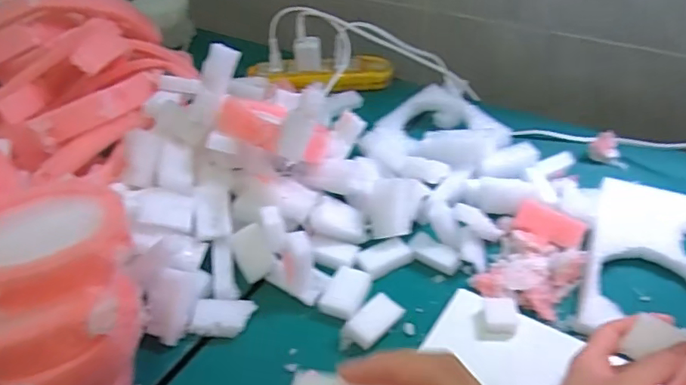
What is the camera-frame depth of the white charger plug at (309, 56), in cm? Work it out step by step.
Edges: (307, 36), (307, 71)
True size across the view ≈ 4.4 cm
Size in pixels = 71 − 36 = 35 px
Focal length ≈ 550 px
Depth = focal length × true size / size in pixels = 550 × 4.4 / 35 = 69.1 cm
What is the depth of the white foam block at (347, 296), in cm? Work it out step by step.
Edges: (359, 270), (331, 316)
True size across the view ≈ 4.4 cm
Size in pixels = √((359 − 331)² + (316 − 270)²) = 54 px
Depth = focal length × true size / size in pixels = 550 × 4.4 / 54 = 44.8 cm
